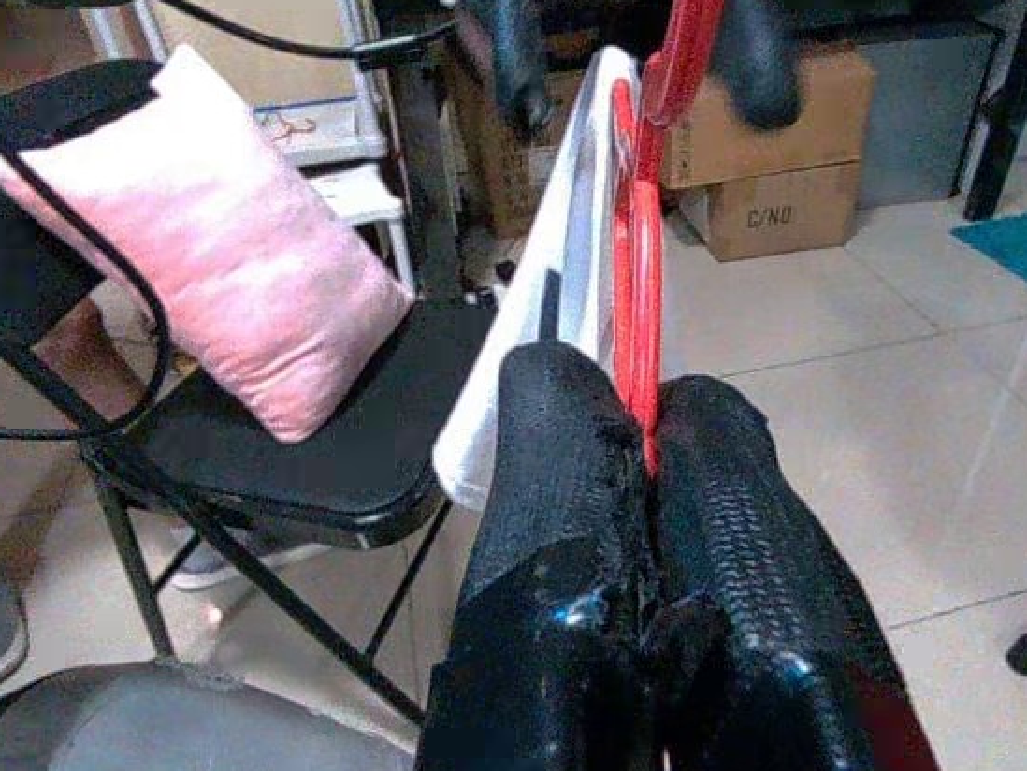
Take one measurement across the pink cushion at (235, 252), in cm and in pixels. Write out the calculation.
Actual size ≈ 33.6 cm
Edge pixels: (120, 118), (349, 385)
Apparent size = √((349 − 120)² + (385 − 118)²) = 352 px
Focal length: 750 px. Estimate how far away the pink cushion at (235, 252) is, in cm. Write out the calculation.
Depth = focal length × actual size ÷ apparent size = 750 × 33.6 ÷ 352 = 71.6 cm
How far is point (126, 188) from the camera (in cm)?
68.1
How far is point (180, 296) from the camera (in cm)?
71.6
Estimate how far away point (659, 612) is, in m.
0.063
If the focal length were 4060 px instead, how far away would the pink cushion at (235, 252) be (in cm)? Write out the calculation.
Depth = focal length × actual size ÷ apparent size = 4060 × 33.6 ÷ 352 = 387.5 cm
